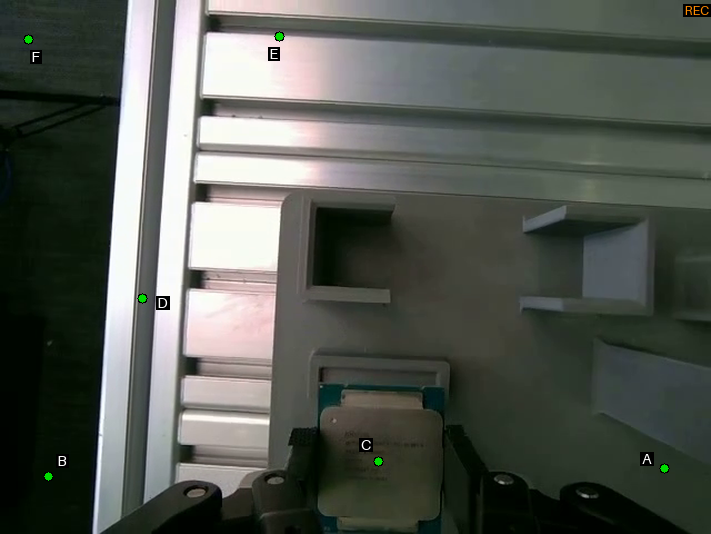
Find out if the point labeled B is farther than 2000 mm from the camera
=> no
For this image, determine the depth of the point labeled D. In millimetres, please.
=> about 203 mm
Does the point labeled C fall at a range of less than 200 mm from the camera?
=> yes
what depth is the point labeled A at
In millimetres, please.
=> about 193 mm
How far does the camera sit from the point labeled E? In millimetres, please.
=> about 205 mm
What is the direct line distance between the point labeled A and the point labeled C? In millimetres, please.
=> about 138 mm
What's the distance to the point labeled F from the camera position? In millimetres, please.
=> about 1082 mm
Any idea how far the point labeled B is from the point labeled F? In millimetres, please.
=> about 1065 mm
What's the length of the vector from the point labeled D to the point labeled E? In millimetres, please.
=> about 138 mm
